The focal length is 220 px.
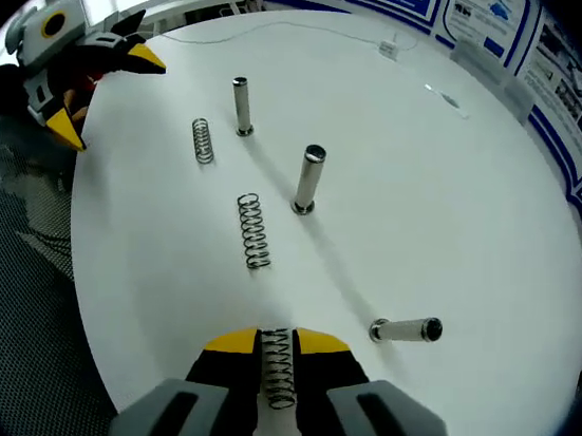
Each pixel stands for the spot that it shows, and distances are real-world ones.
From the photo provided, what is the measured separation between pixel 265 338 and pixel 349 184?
13.2cm

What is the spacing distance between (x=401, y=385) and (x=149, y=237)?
0.216 meters

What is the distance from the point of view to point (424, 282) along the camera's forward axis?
14.5 cm

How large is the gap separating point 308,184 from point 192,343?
0.406ft

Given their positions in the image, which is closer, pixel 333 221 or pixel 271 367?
pixel 271 367

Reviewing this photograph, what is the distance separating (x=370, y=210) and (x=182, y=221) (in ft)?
0.475

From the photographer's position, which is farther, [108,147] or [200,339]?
[108,147]

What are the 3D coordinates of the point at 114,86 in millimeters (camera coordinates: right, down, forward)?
(-324, -254, 260)

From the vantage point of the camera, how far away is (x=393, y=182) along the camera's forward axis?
0.608 feet

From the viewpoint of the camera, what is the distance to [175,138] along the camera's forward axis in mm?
190

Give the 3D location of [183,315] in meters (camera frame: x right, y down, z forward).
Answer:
(-0.069, 0.063, 0.122)

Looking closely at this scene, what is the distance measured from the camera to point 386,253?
0.502 ft

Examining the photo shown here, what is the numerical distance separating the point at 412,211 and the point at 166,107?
29.1cm

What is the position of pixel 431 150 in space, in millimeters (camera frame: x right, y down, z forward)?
(166, -80, 216)

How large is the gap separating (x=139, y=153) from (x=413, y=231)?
26.4 cm

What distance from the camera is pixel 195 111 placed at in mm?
212

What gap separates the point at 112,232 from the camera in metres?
0.140

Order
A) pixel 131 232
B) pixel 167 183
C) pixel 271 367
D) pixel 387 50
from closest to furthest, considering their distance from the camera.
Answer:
1. pixel 271 367
2. pixel 131 232
3. pixel 167 183
4. pixel 387 50

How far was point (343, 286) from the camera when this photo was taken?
0.460ft

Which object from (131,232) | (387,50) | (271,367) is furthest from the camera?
(387,50)

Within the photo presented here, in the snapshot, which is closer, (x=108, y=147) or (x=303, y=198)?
(x=303, y=198)

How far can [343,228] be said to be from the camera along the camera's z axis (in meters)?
0.160

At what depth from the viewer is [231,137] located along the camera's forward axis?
0.635ft
